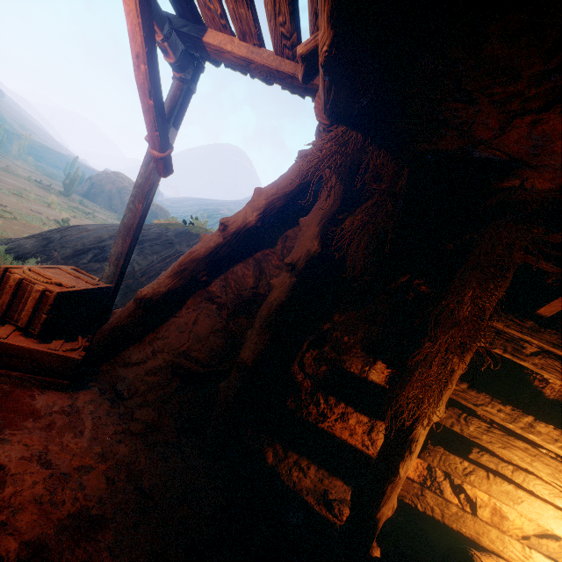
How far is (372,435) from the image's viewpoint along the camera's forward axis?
384cm

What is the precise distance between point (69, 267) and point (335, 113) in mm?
3927

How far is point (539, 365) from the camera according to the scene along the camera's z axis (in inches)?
124

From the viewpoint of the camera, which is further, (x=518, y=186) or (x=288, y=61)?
(x=288, y=61)

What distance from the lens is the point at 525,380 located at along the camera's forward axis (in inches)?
131

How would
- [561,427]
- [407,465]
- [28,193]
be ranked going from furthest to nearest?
[28,193] → [561,427] → [407,465]

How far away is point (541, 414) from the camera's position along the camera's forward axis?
3.27 metres

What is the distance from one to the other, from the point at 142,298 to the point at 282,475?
3.02 m

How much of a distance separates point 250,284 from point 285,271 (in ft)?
2.10

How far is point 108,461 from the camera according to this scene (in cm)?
275

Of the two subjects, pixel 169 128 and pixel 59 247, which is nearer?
pixel 169 128

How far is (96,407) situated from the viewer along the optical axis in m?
3.25

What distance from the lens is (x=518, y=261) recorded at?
130 inches

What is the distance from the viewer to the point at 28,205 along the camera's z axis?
14.7 metres

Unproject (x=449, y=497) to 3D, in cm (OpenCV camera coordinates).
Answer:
(223, 287, 373)

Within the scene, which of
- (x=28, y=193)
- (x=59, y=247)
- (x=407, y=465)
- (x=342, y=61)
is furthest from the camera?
(x=28, y=193)

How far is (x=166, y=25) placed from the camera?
10.4 ft

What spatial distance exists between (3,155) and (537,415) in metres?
55.6

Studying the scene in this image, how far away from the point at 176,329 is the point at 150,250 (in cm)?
339

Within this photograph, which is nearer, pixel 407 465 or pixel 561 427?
pixel 407 465

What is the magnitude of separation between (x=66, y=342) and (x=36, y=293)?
71 cm

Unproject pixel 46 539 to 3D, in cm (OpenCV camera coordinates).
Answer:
(-164, 180, 196)

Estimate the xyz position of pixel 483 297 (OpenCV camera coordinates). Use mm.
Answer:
(2005, 161, 2783)
